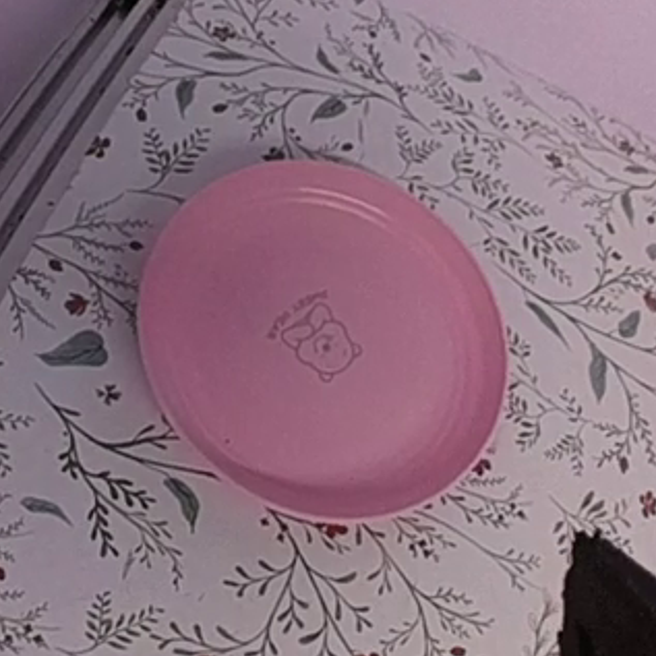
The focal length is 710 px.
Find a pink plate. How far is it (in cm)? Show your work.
Pixel: (325, 348)
Opposite edges: (187, 203), (460, 477)
Span in the image = sqrt((460 - 187)**2 + (477 - 203)**2) = 387 px
True span ~ 19.6 cm
Depth = focal length * true span / span in the image = 710 * 19.6 / 387 = 36.0 cm
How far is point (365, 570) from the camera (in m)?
0.312
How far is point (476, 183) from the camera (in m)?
0.463
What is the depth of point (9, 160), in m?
0.415
